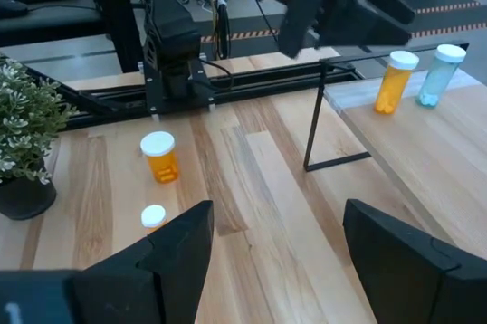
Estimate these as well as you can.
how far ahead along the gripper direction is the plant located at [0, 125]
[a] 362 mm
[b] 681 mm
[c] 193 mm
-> [c] 193 mm
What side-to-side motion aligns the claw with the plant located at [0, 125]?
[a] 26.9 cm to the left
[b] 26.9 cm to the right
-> [a] 26.9 cm to the left
